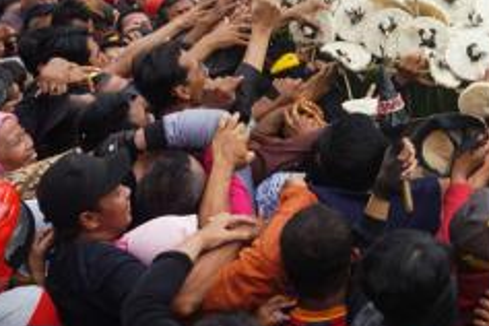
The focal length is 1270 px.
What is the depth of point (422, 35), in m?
4.715
